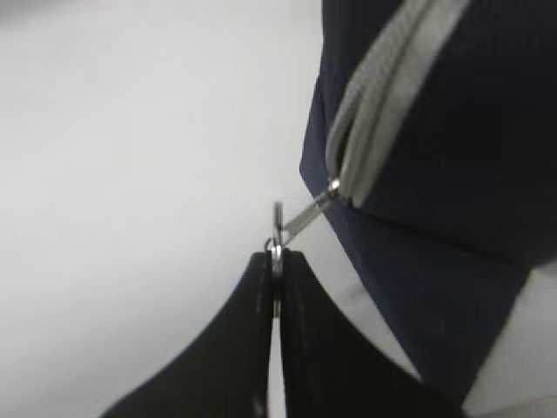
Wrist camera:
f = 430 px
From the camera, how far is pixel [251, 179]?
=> 253 mm.
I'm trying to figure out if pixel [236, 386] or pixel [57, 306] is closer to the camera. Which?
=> That would be pixel [236, 386].
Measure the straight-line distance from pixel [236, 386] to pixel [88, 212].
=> Roughly 214 mm in a straight line.
